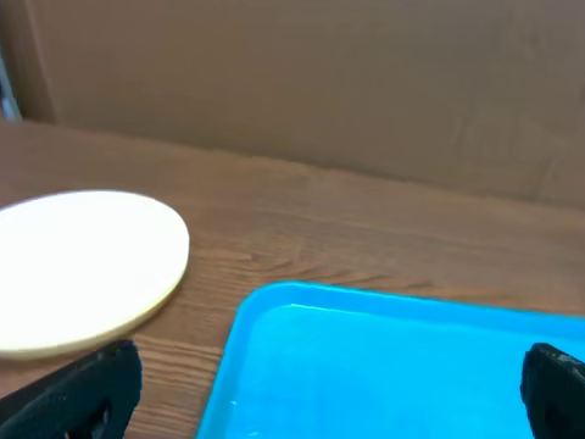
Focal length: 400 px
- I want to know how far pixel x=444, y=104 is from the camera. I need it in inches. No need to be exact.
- 21 inches
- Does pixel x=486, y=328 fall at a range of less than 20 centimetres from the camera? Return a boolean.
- false
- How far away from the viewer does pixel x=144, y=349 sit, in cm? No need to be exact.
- 30 centimetres
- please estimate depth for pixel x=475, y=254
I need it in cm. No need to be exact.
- 44 centimetres
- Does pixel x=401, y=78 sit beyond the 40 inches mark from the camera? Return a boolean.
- false
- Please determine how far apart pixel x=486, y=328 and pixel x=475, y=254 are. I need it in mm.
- 130 millimetres
